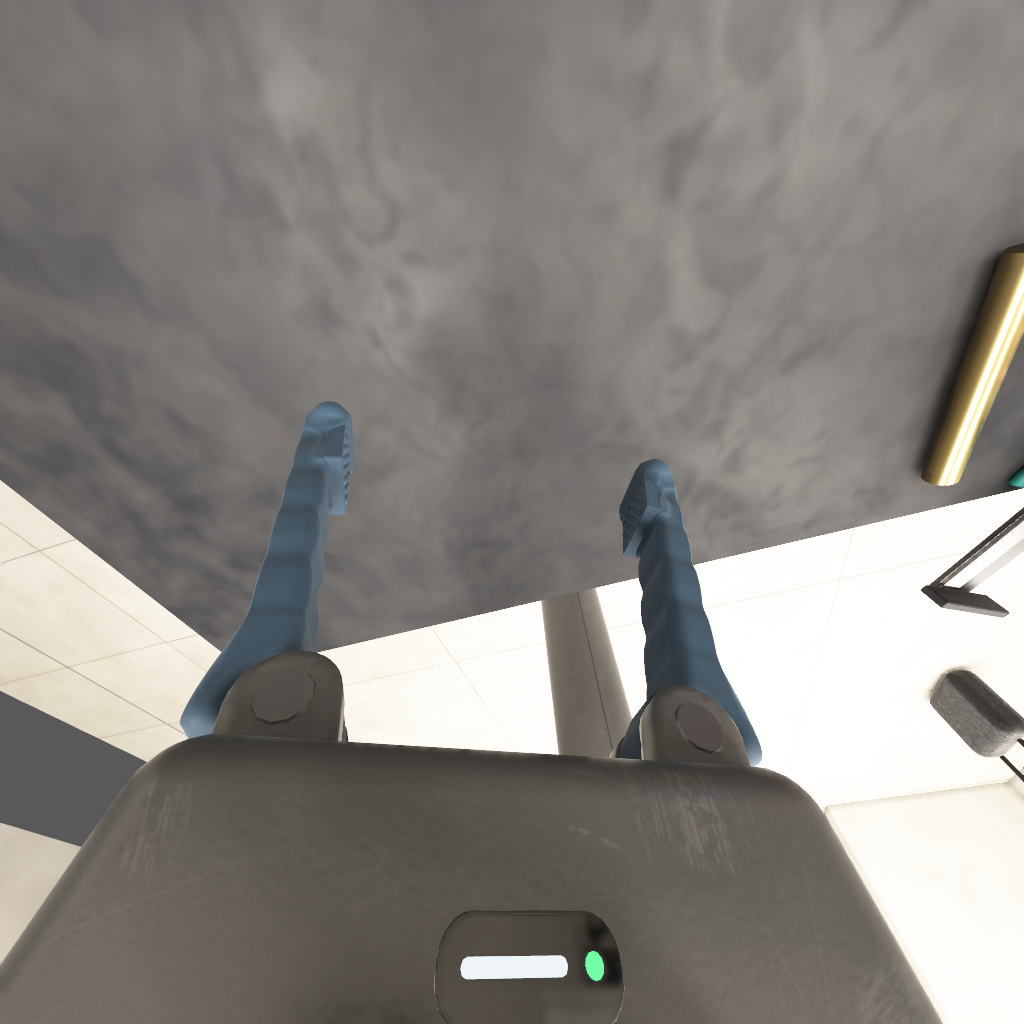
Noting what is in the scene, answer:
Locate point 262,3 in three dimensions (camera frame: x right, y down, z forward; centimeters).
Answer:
(-10.2, -20.8, 15.6)

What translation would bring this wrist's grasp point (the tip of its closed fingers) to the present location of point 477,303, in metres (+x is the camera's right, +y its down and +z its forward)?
(-0.013, -0.098, 0.045)

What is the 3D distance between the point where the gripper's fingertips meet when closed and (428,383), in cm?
10.4

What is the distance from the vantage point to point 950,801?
10.177 feet

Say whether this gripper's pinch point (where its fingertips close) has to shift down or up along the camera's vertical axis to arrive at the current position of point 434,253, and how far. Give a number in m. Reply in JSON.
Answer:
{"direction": "up", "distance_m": 0.117}

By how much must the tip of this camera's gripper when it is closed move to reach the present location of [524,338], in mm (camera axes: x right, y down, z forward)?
(14, -83, 57)

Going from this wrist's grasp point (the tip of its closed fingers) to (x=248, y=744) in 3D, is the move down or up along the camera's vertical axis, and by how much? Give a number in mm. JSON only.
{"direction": "down", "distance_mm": 54}

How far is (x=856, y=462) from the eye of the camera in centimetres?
28.9

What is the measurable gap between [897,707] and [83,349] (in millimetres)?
3597

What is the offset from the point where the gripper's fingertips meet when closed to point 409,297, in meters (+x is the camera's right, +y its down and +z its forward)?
(-0.052, -0.100, 0.043)

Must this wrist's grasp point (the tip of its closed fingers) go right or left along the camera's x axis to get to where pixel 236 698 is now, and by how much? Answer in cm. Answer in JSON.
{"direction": "left", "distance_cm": 3.8}

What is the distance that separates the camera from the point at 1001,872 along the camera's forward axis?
276.1cm

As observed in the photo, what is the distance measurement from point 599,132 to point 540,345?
3.83 inches

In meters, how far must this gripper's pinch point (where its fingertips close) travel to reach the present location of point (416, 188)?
0.15

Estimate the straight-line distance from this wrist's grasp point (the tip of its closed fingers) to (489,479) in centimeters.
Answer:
11.4

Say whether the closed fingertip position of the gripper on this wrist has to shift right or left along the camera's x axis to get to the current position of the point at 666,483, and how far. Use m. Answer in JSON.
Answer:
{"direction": "right", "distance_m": 0.073}

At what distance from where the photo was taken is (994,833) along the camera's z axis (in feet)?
9.54

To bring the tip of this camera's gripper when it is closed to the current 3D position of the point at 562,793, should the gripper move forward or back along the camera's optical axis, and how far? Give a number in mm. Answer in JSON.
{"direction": "back", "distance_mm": 124}

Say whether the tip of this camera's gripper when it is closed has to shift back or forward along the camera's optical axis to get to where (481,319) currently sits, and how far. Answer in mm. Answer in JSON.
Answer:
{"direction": "forward", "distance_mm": 50}

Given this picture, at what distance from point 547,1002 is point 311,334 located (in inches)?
10.80
